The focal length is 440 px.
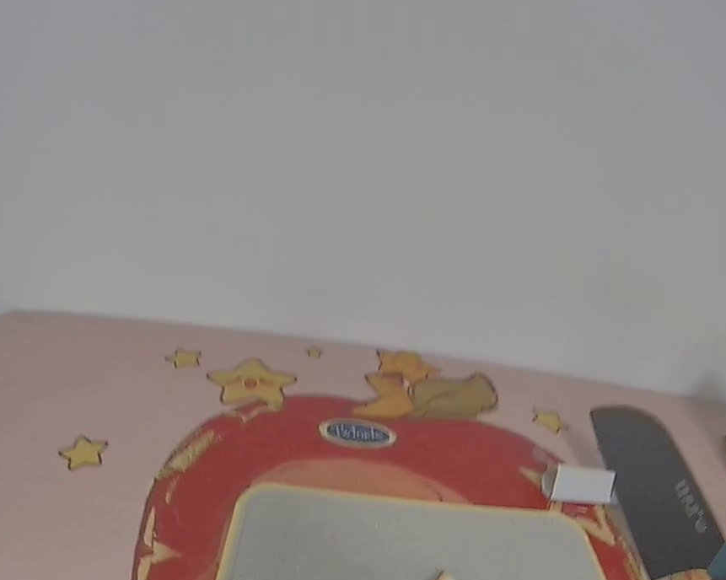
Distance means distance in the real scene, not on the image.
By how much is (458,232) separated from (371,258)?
94mm

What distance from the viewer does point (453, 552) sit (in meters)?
0.20

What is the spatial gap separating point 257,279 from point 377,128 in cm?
18.9

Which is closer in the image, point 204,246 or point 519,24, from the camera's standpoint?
point 519,24

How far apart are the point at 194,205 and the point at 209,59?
13.8 cm

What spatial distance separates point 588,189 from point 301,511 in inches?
16.98

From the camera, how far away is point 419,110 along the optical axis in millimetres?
408

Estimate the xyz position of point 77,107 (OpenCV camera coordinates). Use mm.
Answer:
(-257, -185, 367)

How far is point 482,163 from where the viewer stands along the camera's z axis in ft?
1.44

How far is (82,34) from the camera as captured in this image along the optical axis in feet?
1.10

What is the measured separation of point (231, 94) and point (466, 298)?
0.31 m

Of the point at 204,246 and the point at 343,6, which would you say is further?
the point at 204,246

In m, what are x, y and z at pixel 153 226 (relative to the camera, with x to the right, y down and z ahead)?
(-0.210, -0.073, 0.434)

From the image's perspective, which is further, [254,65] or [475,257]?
[475,257]

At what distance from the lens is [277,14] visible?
355 millimetres

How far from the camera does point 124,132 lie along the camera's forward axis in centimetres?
38.6

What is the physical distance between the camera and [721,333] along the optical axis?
0.43m

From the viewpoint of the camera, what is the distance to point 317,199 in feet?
1.45

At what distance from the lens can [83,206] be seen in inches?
16.31

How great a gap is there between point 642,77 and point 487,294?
0.898ft

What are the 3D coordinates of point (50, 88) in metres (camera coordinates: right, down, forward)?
(-0.279, -0.204, 0.352)
